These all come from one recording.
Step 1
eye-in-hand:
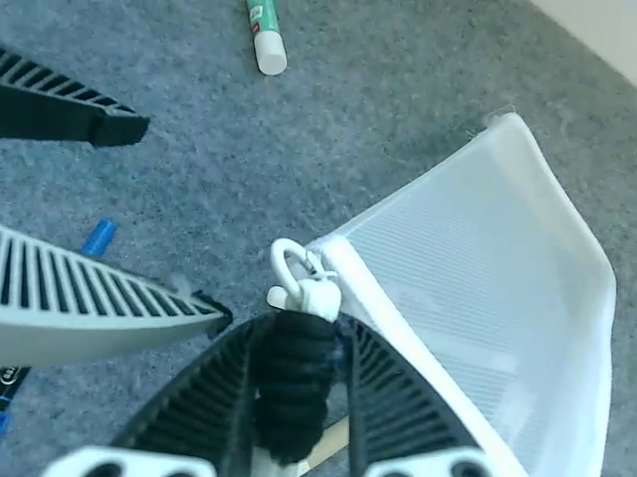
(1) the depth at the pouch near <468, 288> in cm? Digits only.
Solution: 26.9
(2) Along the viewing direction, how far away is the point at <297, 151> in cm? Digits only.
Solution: 29.3
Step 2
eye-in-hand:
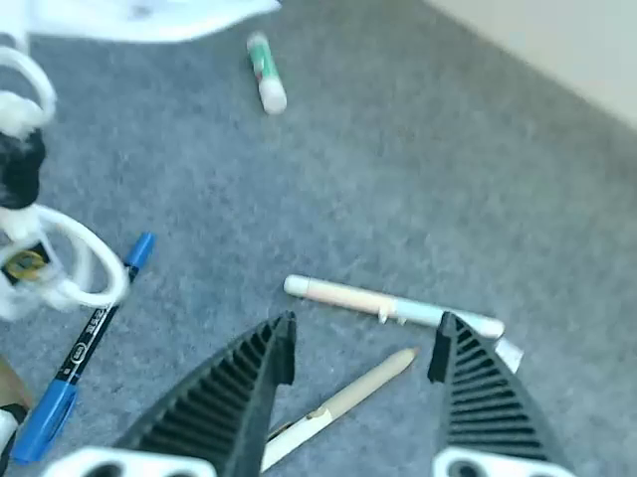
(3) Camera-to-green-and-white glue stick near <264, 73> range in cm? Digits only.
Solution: 37.3
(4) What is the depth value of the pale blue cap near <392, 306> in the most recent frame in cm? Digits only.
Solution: 28.3
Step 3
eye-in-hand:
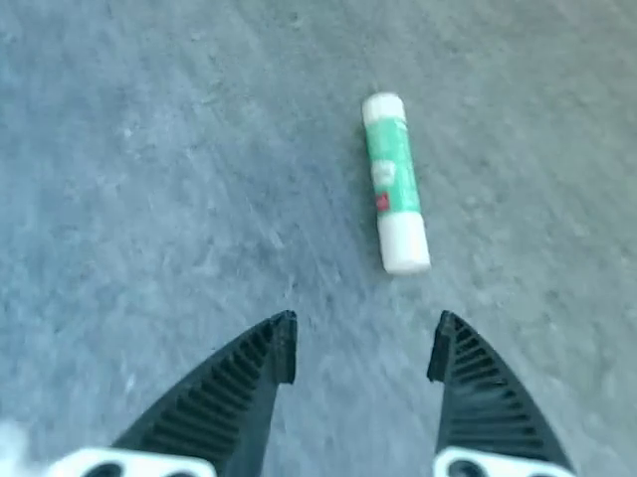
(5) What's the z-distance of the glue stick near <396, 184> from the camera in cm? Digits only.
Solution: 20.2
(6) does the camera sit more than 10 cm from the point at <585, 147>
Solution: yes
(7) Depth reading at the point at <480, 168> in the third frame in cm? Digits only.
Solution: 22.7
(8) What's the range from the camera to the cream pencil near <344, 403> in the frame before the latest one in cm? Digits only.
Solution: 24.7
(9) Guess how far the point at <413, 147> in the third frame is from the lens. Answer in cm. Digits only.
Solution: 22.9
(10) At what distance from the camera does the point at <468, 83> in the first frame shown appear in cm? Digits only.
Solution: 35.4
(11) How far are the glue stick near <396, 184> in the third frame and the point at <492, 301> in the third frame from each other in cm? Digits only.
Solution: 6.9
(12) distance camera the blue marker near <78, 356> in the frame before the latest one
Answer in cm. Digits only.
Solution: 23.9
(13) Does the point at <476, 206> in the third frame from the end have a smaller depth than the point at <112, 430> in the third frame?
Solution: no
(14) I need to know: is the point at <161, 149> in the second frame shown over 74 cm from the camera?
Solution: no
